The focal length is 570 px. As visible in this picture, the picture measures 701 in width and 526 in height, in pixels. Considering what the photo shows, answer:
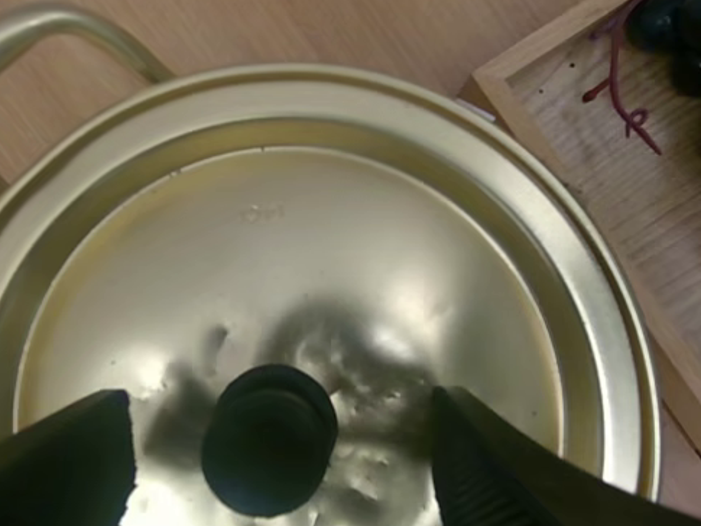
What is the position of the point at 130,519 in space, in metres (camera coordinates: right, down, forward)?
(-0.052, 0.060, 0.129)

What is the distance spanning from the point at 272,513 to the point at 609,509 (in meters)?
0.061

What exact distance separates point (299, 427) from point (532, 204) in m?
0.075

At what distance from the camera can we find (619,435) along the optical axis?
0.130 meters

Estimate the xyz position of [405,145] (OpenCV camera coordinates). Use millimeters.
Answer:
(13, -28, 135)

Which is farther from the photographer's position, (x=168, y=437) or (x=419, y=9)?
(x=419, y=9)

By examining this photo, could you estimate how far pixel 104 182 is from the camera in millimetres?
135

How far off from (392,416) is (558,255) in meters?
0.054

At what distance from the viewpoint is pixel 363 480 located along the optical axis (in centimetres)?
12.9

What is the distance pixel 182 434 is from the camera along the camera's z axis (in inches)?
5.13

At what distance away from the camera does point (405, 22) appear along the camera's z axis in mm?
213

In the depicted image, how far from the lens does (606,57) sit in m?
0.204

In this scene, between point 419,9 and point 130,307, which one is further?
point 419,9

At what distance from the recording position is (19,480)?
7.9 centimetres

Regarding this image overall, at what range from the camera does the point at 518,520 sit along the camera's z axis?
2.92 inches

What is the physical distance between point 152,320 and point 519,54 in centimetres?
14.4

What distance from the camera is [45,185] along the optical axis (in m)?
0.133

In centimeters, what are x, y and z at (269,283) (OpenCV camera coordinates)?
(-2.0, 0.5, 13.6)

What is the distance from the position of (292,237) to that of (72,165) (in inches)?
2.17

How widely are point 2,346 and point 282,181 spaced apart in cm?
7.9

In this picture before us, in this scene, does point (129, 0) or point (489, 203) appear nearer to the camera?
point (489, 203)
